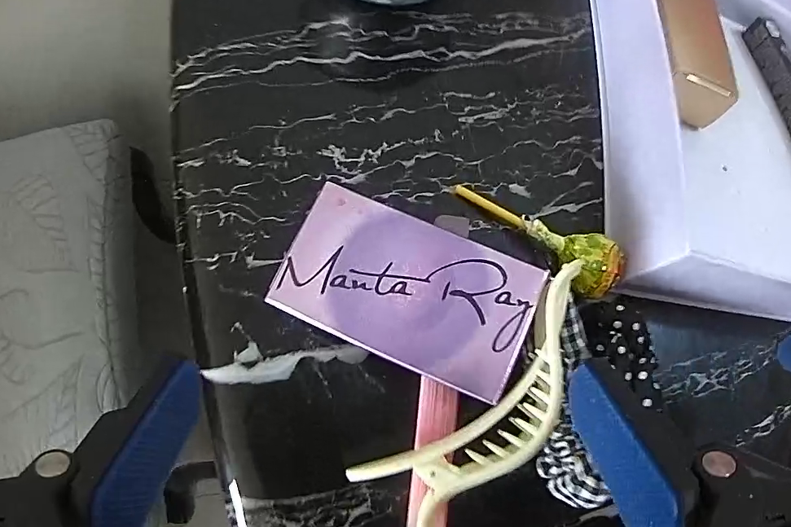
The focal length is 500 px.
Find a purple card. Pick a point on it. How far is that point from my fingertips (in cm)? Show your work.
Where the fingertips would meet: pixel (379, 349), depth ≈ 13.1 cm
Purple card: pixel (444, 306), depth ≈ 16.6 cm
Forward = object depth - fingertip depth = 16.6 - 13.1 = 3.5 cm
Right of the fingertips ≈ 2.2 cm
Down from the fingertips ≈ -0.5 cm
Total distance = √(forward² + right² + down²) = √(3.5² + 2.2² + (-0.5)²) = 4.2 cm
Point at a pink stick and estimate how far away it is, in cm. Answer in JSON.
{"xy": [439, 401], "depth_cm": 17.0}
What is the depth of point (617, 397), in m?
0.091
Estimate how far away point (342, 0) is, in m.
0.242
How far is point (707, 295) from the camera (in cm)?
19.1
